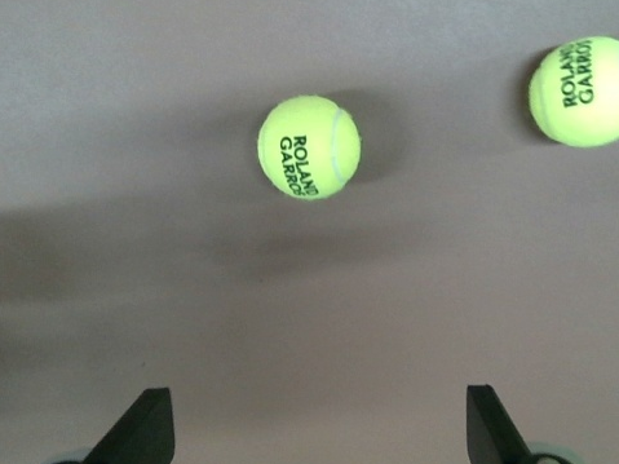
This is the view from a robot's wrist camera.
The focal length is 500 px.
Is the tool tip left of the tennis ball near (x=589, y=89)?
yes
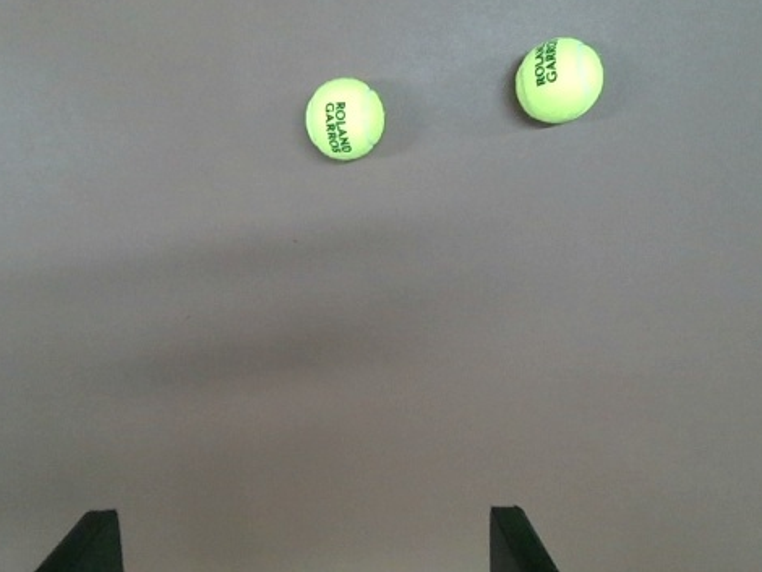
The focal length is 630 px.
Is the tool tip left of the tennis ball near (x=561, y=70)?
yes
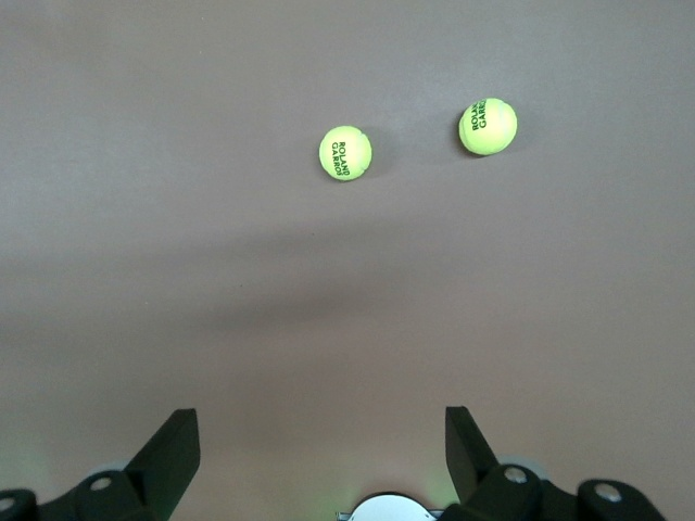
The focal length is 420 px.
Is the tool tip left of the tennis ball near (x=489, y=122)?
yes
